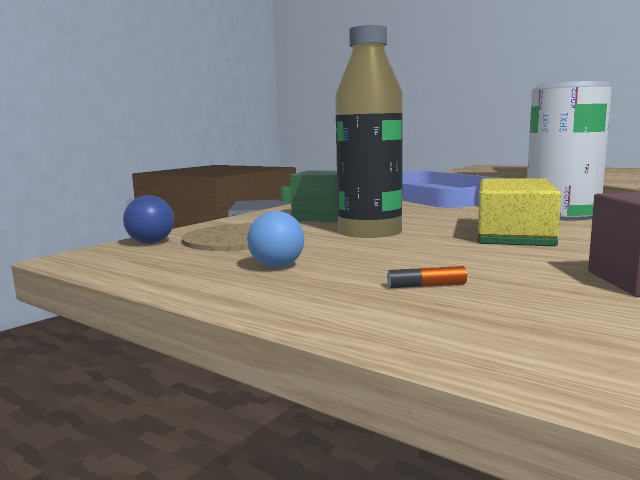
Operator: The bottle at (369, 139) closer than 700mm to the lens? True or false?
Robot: True.
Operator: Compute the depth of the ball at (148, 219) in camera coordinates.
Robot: 413mm.
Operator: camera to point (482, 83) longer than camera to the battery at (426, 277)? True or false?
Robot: True.
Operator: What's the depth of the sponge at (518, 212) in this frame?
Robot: 386mm.
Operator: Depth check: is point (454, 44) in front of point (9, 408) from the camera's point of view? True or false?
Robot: False.
